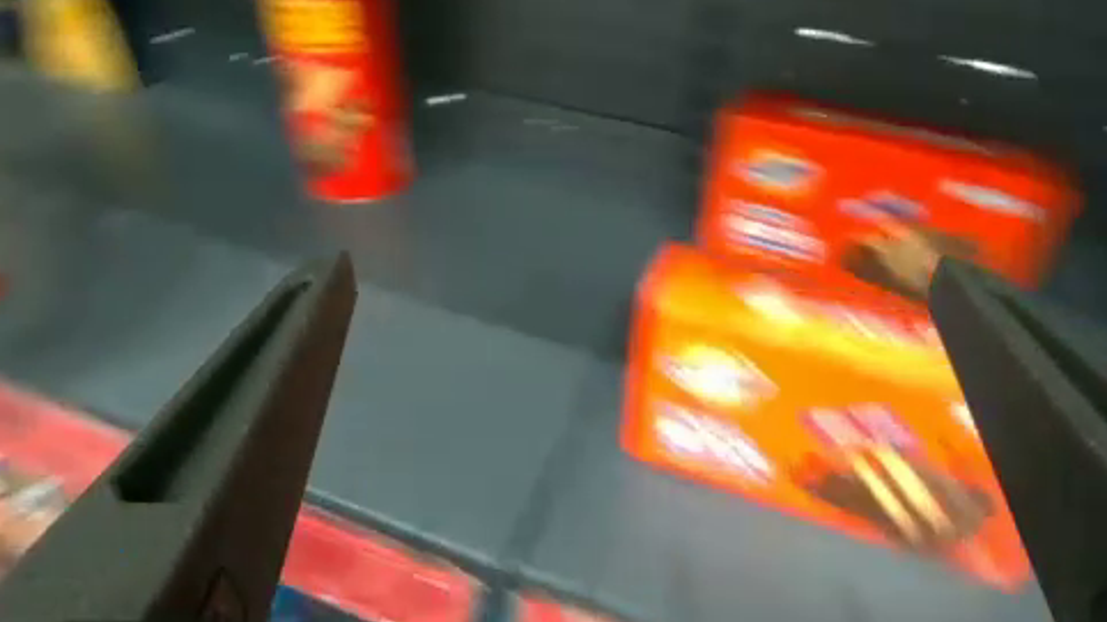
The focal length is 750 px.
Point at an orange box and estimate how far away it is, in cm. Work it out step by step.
Pixel: (850, 196)
Endpoints: (711, 167), (1058, 245)
Size in the image = sqrt((1058 - 711)^2 + (245 - 167)^2) = 356 px
Physical size ≈ 22.5 cm
Depth = focal length * physical size / size in the image = 750 * 22.5 / 356 = 47.4 cm
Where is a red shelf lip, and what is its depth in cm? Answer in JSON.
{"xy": [396, 586], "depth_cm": 33.1}
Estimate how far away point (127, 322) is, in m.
0.417
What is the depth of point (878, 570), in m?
0.331
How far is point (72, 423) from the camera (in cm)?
37.6
